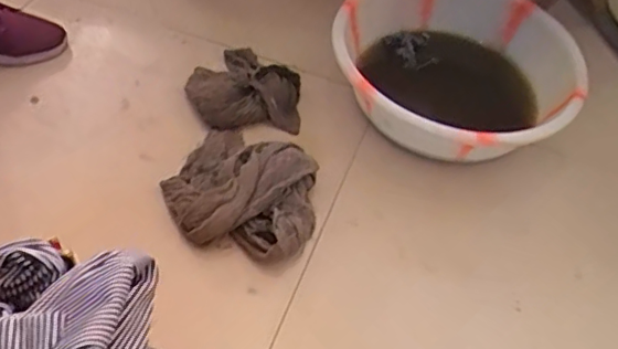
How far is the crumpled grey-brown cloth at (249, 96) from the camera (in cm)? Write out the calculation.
Edges: (184, 89), (300, 89)
Real size: about 16.9 cm
Size in pixels = 300 - 184 = 116 px
Focal length: about 620 px
Depth = focal length * real size / size in pixels = 620 * 16.9 / 116 = 90.3 cm
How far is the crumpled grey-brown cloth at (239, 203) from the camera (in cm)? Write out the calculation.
Edges: (159, 183), (314, 183)
Real size: about 19.5 cm
Size in pixels = 314 - 159 = 155 px
Depth = focal length * real size / size in pixels = 620 * 19.5 / 155 = 78.0 cm
